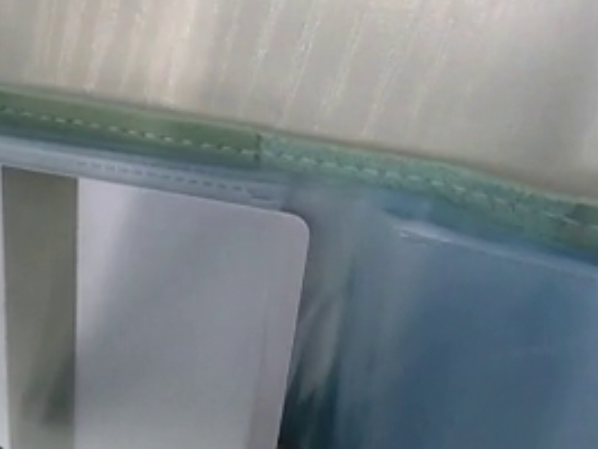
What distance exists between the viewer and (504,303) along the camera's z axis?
123 millimetres

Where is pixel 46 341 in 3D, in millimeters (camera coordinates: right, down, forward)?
(-43, 20, 145)

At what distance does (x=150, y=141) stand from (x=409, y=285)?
0.144 feet

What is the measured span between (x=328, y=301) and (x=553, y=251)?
3.1cm

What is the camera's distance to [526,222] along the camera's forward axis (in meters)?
0.12

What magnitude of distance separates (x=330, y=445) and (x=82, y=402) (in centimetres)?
4.3

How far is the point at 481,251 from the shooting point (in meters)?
0.12

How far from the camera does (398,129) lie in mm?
126

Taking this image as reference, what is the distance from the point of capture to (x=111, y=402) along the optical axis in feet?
0.47

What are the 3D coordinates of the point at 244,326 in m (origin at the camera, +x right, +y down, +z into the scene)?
(-0.008, 0.015, 0.134)

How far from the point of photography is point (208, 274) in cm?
13.3

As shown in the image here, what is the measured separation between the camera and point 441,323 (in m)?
0.13

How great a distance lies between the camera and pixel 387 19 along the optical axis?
0.12m

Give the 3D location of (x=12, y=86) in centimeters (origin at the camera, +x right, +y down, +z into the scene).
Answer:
(-4.5, -2.2, 13.8)

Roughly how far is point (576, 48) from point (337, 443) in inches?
2.52

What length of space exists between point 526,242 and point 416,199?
0.01m

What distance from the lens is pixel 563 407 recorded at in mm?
124
